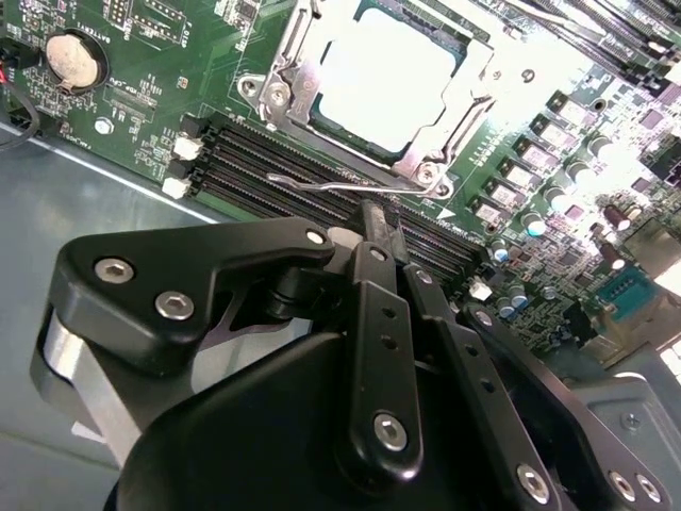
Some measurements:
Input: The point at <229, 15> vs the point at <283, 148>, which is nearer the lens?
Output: The point at <229, 15>
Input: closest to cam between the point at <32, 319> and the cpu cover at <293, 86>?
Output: The point at <32, 319>
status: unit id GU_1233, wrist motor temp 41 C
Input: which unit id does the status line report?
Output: The unit id is GU_1233.
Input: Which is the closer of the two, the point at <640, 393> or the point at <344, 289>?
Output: The point at <344, 289>
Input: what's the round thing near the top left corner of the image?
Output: It's a coin cell battery sitting in a black holder on the board.
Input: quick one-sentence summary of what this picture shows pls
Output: A black robotic hand with bolted finger links is reaching over a green computer motherboard, near its memory slots and CPU socket.
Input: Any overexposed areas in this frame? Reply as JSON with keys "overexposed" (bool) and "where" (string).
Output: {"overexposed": true, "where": "top centre and right side"}
